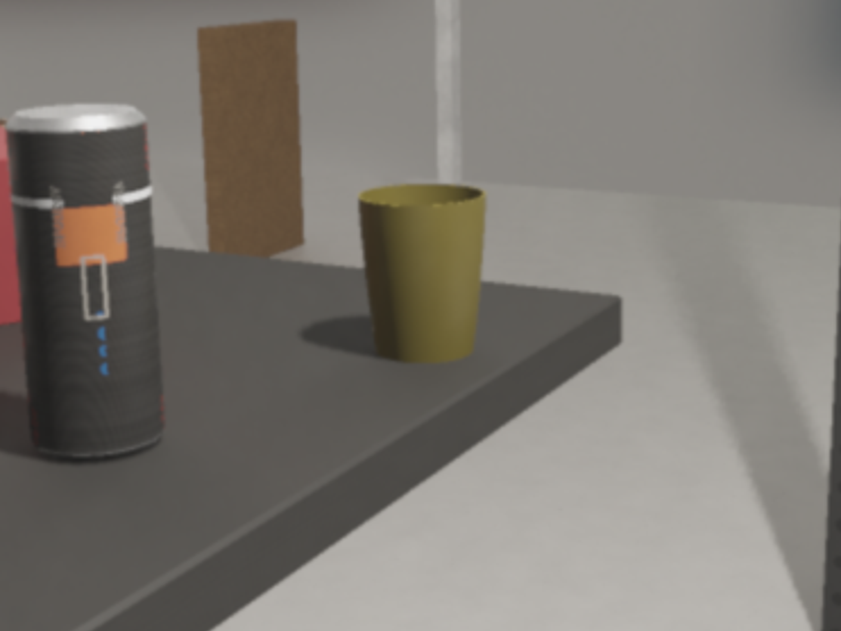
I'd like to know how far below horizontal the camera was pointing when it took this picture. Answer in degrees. 15
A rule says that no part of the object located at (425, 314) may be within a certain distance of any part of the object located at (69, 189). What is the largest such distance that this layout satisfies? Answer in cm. 12.6
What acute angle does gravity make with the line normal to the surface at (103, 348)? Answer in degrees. 90
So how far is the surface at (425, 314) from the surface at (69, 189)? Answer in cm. 20.0
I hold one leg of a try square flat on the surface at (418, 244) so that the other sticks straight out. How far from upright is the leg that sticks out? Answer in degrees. 86
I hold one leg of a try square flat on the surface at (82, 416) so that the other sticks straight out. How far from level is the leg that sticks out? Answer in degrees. 0
